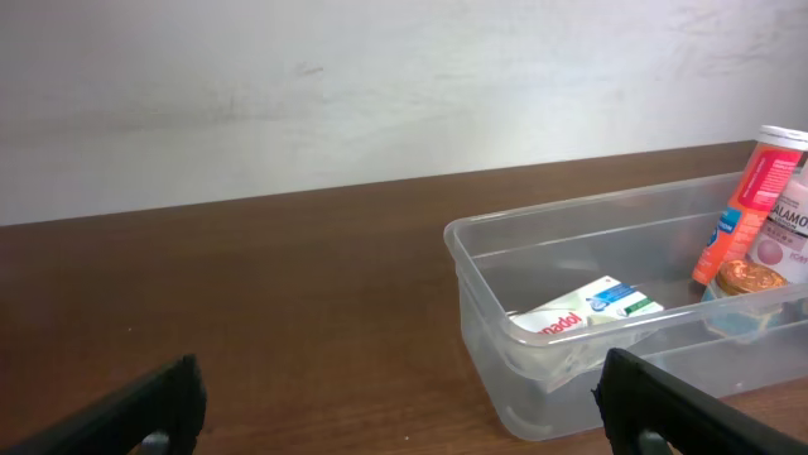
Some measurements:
Input: Should the hand be moved left or right to match up with the white ribbed cap at <778, 137>?
Output: right
Input: Left or right: where is the container at <532, 252> relative to the jaws?
Output: right
Input: Report the distance the container at <532, 252> lies ahead of the fingertips along the gripper's heading. (in centimetres) Number only.
Output: 21.1
Input: how far ahead of the gripper tips is the white ribbed cap at <778, 137> along its axis
(in centimetres) Number only.
Output: 23.5
